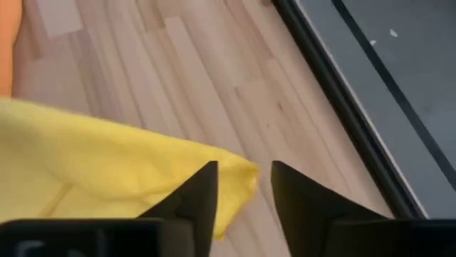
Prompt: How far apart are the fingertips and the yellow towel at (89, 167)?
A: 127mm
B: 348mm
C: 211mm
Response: C: 211mm

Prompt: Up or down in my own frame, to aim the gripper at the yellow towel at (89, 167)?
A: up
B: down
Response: B: down

